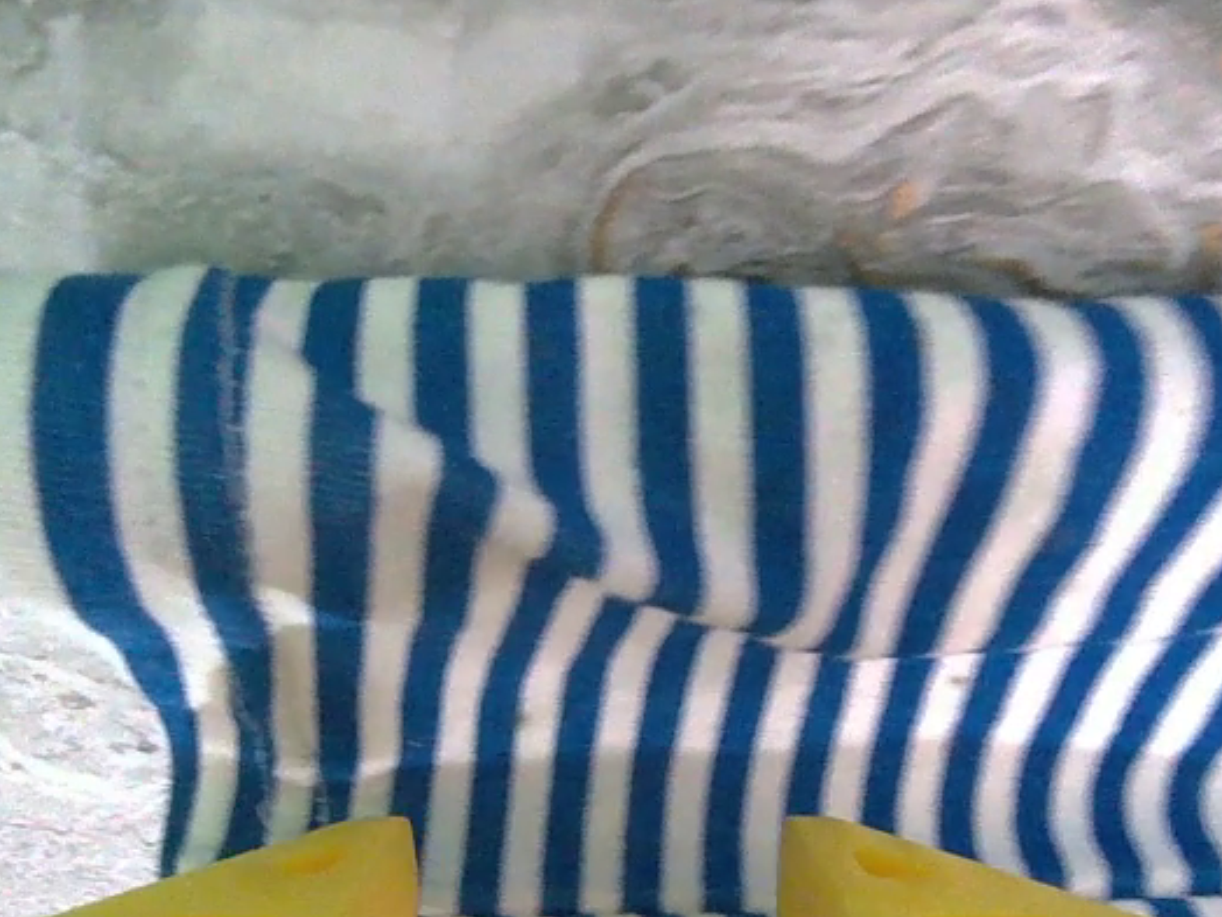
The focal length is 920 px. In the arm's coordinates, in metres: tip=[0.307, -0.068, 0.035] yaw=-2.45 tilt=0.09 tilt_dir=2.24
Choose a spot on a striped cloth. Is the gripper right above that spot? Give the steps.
Striped cloth: pixel (595, 579)
Spot straight below the gripper: (595, 774)
Offset right in the picture ≈ 0.000 m
Offset up in the picture ≈ 0.027 m
Picture right, in the arm's axes = (cos(yaw), sin(yaw)) = (cos(-2.45), sin(-2.45)) = (-0.770, -0.638)
Picture up, in the arm's axes = (-sin(yaw), cos(yaw)) = (0.638, -0.770)
Move = offset right × picture right + offset up × picture up = 0.000 × (-0.770, -0.638) + 0.027 × (0.638, -0.770) = (0.017, -0.021) m
Goal = tip + move = (0.307, -0.068) + (0.017, -0.021) = (0.324, -0.089) m
Distance to move = √(0.017² + (-0.021)²) = 0.027 m
Lined up (within 0.02 m)? 0.027 ≥ 0.02, so no
